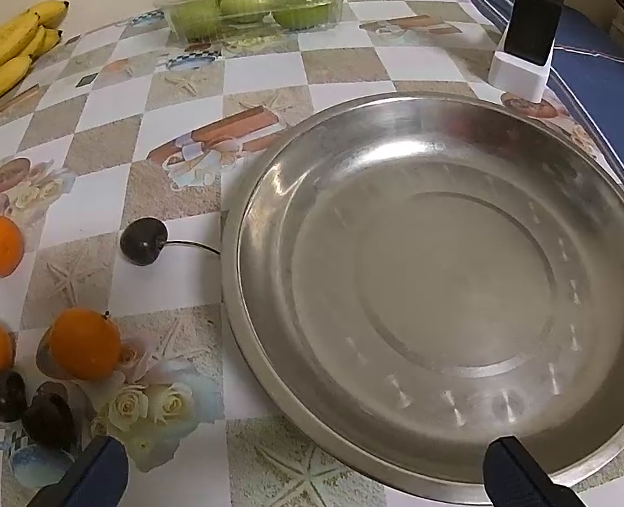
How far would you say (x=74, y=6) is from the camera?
0.425 metres

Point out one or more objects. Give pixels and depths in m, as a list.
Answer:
- steel plate (449,287): 0.210 m

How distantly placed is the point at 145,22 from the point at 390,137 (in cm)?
37.9

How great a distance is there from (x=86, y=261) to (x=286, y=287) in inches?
5.09

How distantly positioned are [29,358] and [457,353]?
23.3 centimetres

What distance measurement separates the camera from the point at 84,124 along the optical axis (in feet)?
1.036

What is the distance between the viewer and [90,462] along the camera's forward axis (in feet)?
0.259

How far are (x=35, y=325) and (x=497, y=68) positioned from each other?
38.4 centimetres

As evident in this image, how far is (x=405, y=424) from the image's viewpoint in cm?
17.0

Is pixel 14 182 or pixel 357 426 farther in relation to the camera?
pixel 14 182

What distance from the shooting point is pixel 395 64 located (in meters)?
0.332

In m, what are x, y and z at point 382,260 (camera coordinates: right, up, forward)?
(0.037, -0.003, 0.220)

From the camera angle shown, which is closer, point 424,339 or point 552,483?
point 552,483

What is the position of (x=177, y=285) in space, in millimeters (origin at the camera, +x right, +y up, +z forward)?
(-72, -16, 219)

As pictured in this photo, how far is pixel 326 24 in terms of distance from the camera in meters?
0.372

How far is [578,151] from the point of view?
0.736 feet

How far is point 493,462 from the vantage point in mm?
90

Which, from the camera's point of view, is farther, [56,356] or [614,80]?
[614,80]
